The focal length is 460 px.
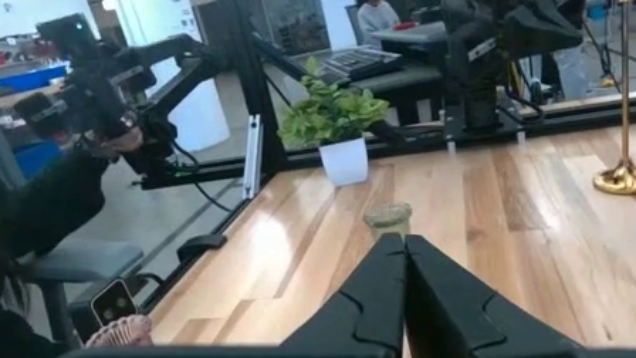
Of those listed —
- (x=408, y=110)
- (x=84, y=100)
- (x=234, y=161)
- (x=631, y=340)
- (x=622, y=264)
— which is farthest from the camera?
(x=408, y=110)

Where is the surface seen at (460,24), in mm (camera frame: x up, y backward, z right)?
(186, -545, 173)

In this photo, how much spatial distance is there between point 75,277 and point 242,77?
40.1 centimetres

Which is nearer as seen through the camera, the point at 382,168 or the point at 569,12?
the point at 569,12

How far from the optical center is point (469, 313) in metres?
0.065

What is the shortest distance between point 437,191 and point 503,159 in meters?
0.122

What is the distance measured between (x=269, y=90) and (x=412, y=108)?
0.392 m

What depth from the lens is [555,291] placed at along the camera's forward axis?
355 millimetres

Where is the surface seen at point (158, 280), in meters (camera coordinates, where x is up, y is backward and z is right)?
(-0.109, -0.517, -0.170)

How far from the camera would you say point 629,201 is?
450 mm

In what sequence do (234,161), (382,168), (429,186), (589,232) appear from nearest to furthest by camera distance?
(589,232)
(429,186)
(382,168)
(234,161)

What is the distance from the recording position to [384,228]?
1.144ft

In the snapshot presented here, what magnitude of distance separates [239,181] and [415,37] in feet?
1.985

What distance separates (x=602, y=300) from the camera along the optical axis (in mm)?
333

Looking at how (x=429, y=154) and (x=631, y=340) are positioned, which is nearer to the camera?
(x=631, y=340)

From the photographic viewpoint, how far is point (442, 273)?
3.15 inches

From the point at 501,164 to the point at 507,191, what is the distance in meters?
0.093

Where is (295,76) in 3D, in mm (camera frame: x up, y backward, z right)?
(165, -749, -33)

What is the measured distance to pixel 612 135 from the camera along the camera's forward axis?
2.026 ft

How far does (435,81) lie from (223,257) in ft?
2.123

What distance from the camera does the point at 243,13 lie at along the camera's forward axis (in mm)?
736

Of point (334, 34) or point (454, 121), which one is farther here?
point (334, 34)

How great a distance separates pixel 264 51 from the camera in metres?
0.752
